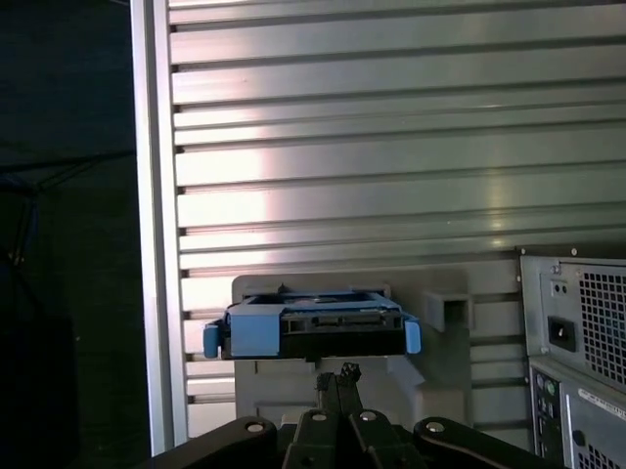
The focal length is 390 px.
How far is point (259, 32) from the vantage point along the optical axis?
14.59 inches

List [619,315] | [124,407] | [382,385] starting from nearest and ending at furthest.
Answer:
[619,315], [382,385], [124,407]

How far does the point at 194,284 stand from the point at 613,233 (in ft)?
1.313

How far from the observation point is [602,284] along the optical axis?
270 mm

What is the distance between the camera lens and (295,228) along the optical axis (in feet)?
1.203

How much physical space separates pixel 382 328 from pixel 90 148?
1.289 m

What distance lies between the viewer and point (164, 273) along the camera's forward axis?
37.2 cm

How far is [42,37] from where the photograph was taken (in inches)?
48.41

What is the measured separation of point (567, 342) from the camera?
31.0 centimetres

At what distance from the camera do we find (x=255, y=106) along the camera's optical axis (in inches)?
14.57

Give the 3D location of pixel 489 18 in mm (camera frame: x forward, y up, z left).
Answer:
(367, 212, -169)

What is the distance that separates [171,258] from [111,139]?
3.387ft

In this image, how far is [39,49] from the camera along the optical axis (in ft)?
4.030

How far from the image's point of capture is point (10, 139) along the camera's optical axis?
1.220 meters

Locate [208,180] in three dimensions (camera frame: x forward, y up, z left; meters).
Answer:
(0.370, 0.056, 0.100)

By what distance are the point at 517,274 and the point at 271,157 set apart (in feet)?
0.842

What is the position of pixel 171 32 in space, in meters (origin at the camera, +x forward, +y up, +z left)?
(0.376, 0.202, 0.139)

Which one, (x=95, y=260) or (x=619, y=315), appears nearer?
(x=619, y=315)

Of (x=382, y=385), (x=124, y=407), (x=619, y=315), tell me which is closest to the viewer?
(x=619, y=315)

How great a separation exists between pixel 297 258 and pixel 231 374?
0.415 ft

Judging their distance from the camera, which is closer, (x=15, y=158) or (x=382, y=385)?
(x=382, y=385)

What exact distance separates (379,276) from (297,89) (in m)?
0.193

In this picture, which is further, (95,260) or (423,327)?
(95,260)
